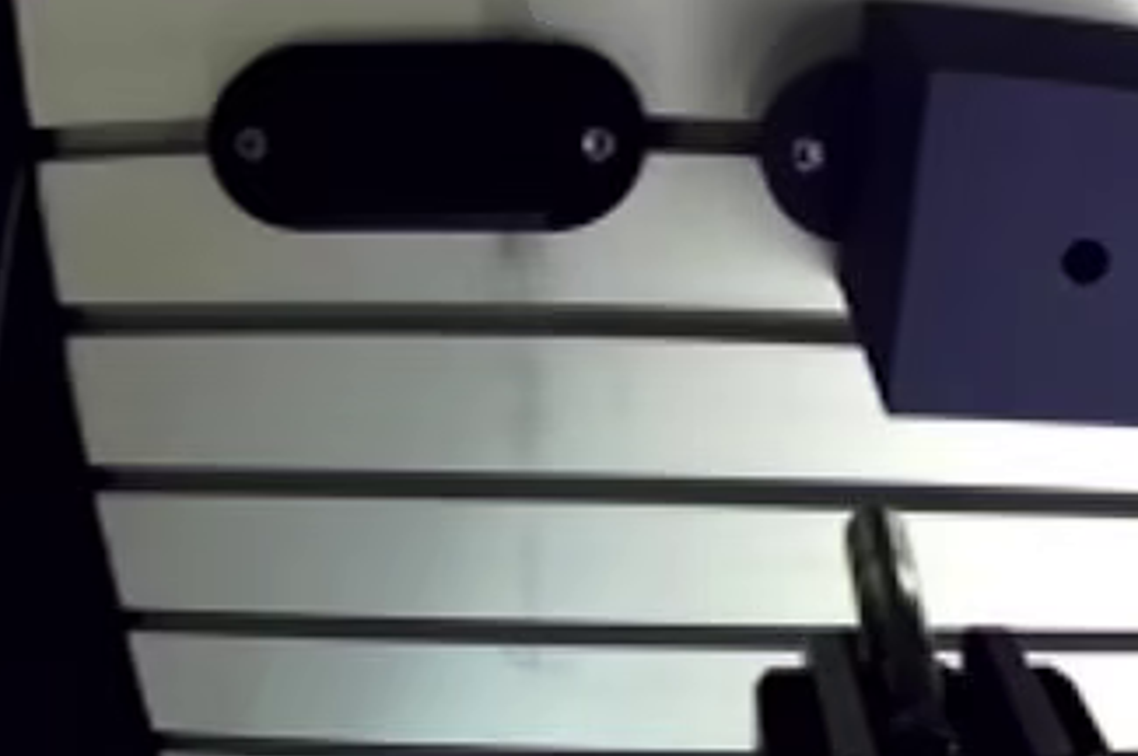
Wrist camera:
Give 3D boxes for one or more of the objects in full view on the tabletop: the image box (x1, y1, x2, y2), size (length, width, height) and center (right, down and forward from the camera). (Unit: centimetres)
1. black oval plate: [207, 42, 648, 231]; [10.2, 3.9, 1.9]; [-3.4, -5.9, 31.3] cm

